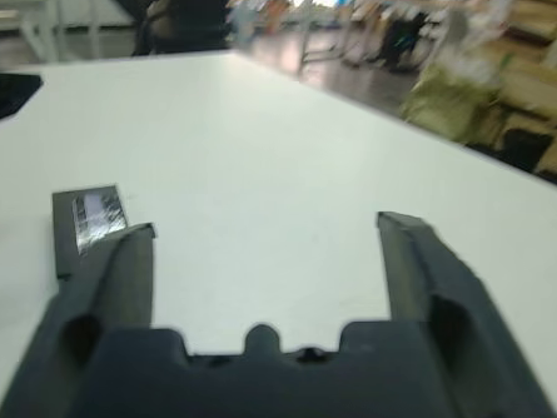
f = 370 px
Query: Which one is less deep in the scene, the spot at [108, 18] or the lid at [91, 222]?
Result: It looks like the lid at [91, 222] is nearer.
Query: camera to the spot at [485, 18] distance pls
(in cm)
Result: Close to 257.9 cm.
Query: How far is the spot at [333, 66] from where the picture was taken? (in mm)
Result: Estimated at 4034 mm.
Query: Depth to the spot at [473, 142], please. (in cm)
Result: It's roughly 242.1 cm from the lens.
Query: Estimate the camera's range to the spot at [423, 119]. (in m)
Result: Its depth is about 2.410 m.
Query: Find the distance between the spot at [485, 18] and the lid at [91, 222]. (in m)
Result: Straight line: 3.015 m.
